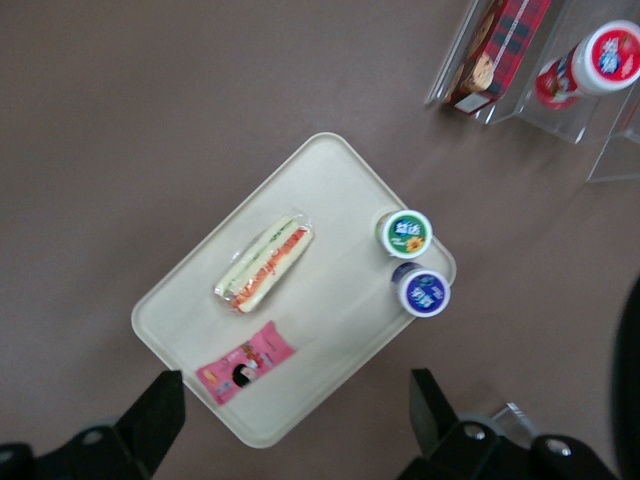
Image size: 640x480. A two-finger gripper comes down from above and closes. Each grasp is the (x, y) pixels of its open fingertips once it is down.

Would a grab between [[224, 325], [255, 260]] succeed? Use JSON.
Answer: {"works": false, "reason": "slips"}

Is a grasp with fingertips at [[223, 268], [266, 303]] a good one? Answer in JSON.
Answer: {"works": true}

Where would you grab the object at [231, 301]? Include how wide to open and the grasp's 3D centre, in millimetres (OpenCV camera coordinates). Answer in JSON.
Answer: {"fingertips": [[223, 262], [269, 306]], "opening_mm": 76, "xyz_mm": [-92, 52, 454]}

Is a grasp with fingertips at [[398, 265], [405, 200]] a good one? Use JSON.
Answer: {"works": true}

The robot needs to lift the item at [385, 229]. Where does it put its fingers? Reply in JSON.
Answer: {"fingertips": [[393, 263], [410, 202]]}

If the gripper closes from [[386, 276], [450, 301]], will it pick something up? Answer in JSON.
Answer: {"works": true}

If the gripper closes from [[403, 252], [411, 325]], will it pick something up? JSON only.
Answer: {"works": false, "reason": "blocked"}

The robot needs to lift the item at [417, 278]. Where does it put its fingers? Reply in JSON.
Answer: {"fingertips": [[398, 312], [439, 264]]}

